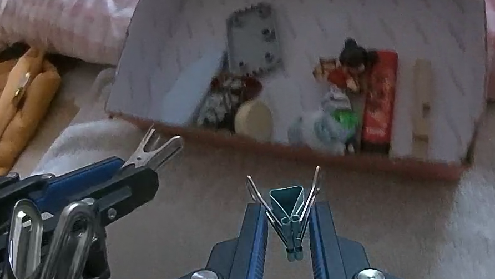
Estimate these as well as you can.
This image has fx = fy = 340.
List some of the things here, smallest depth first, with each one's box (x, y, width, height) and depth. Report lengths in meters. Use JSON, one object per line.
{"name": "light blue object", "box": [287, 110, 69, 45], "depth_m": 0.176}
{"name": "small doll figurine", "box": [288, 85, 72, 70], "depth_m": 0.177}
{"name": "wooden stick", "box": [411, 59, 22, 101], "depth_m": 0.217}
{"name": "red rectangular packet", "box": [361, 50, 37, 105], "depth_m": 0.220}
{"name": "small doll figurine", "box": [313, 38, 65, 56], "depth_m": 0.232}
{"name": "round beige object", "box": [234, 99, 39, 43], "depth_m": 0.236}
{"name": "gray plastic part", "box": [227, 2, 55, 75], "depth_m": 0.276}
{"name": "light blue object", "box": [158, 47, 67, 79], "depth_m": 0.277}

